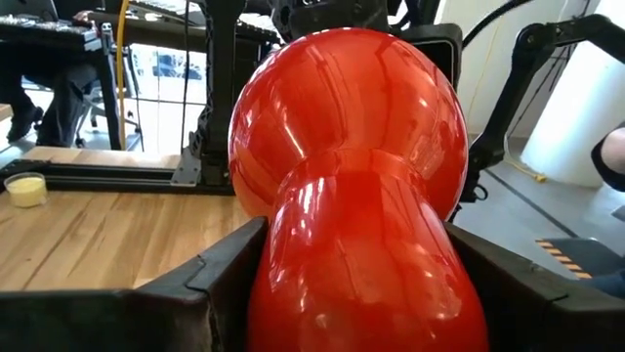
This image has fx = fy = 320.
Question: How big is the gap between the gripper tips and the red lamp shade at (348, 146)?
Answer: around 3.1 cm

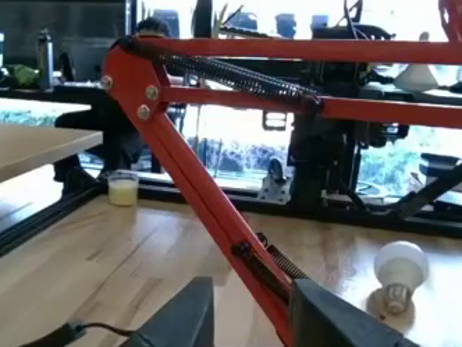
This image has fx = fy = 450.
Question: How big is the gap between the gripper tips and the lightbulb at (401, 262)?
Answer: around 42.4 cm

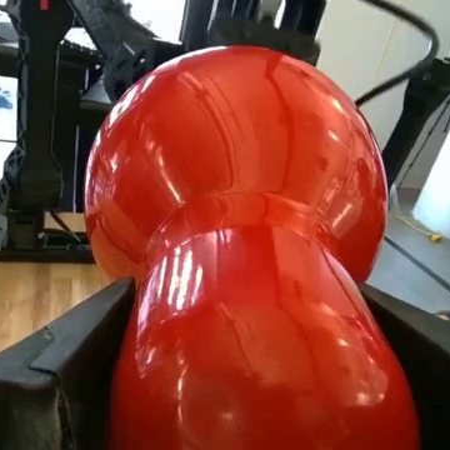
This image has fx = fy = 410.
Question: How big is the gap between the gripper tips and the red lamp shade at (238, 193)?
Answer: around 3.0 cm

